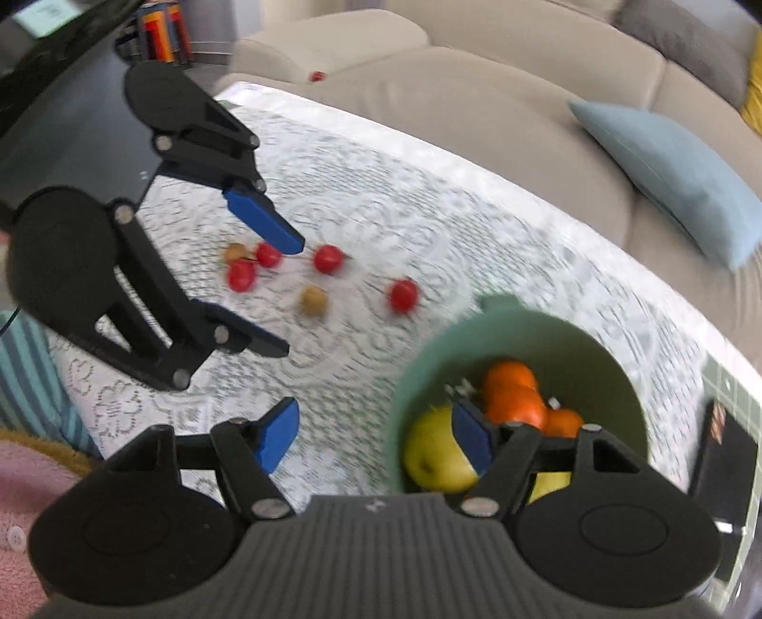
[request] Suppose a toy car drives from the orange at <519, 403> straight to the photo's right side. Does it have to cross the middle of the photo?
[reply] no
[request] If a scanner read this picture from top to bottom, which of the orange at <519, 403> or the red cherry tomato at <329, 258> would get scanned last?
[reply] the orange
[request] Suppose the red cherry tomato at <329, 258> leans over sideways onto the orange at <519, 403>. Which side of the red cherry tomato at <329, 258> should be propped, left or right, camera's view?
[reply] right
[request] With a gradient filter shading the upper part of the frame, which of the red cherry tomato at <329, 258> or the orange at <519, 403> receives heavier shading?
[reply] the red cherry tomato
